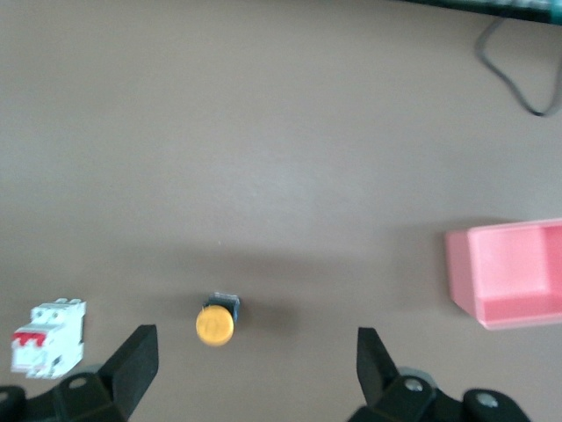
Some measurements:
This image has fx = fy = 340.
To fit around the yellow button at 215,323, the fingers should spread 3.8 cm.
